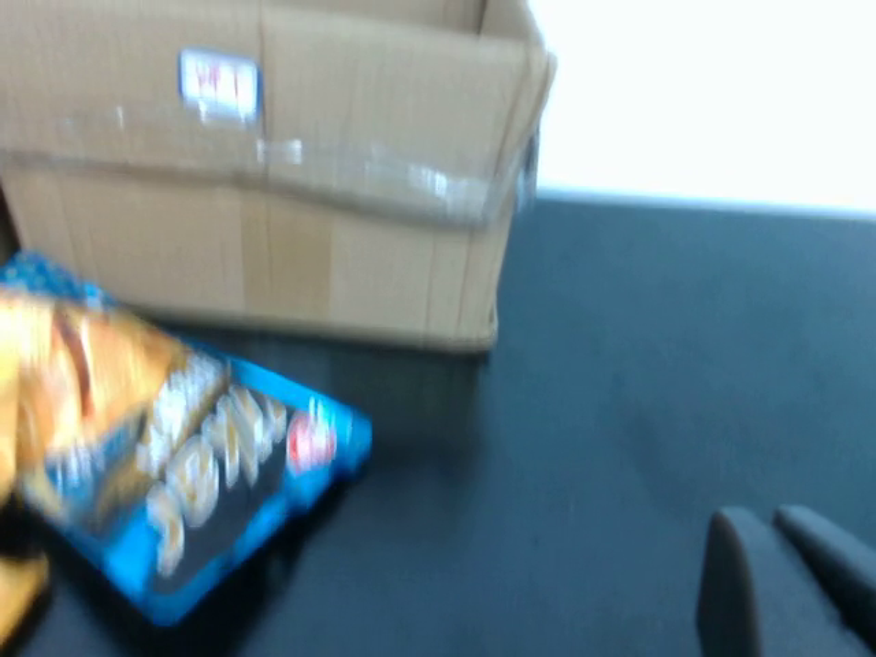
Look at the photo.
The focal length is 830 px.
Find the depth of the blue chip bag @ (236, 448). About 15.4 inches.
How wide is the blue chip bag @ (236, 448) where the fingers would close on it? About 3.3 inches.
how long the blue chip bag @ (236, 448) in real life About 5.3 inches.
